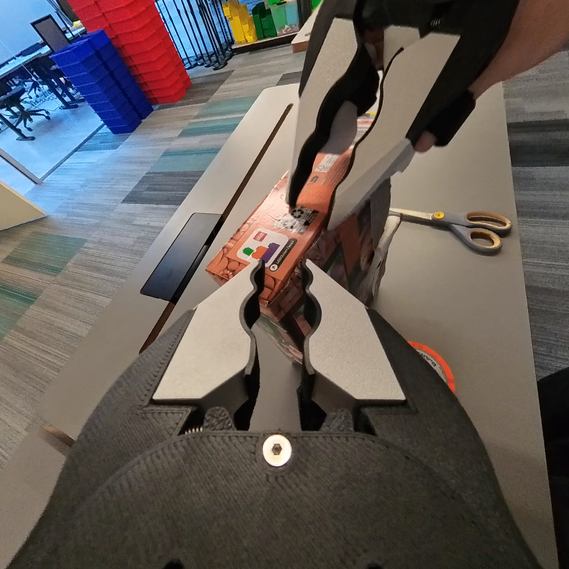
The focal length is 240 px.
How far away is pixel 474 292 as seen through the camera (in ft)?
1.205

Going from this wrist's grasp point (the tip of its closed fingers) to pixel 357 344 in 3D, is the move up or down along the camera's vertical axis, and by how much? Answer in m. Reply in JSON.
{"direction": "down", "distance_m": 0.034}

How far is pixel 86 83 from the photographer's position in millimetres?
2770

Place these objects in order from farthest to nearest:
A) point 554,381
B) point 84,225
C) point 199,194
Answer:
point 84,225 → point 199,194 → point 554,381

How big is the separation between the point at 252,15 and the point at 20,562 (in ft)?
16.958

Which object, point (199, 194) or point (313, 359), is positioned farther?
point (199, 194)

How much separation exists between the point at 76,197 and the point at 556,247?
12.820 feet

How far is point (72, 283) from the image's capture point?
184.7 centimetres

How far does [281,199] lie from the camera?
0.185 m

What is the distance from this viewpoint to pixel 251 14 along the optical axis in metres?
3.693

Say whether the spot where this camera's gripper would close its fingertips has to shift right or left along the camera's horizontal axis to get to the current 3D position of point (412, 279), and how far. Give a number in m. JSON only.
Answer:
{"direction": "right", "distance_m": 0.217}

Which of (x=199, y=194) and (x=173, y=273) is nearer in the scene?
(x=173, y=273)

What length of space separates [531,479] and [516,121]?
2.237 m

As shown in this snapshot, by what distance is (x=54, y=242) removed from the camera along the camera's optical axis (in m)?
2.212

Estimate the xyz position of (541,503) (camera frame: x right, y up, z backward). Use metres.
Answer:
(0.263, -0.225, -0.245)

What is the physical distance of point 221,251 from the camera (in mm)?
172

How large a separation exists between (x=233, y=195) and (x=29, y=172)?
3932 millimetres

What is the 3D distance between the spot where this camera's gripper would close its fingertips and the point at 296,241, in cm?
1.7

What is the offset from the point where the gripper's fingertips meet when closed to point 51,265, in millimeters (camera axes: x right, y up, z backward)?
(-1994, 146, -1887)

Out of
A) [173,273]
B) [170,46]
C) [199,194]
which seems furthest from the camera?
[170,46]

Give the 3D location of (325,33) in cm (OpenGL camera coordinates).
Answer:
(2.3, 14.3, -13.6)

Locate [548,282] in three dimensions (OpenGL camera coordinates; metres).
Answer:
(1.144, 0.007, -1.032)

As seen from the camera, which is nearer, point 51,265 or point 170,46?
point 51,265

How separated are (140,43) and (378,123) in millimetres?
4342

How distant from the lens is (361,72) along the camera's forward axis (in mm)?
136

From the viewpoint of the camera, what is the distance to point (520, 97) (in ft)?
5.525

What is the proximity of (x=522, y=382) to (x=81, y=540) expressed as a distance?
16.80 inches
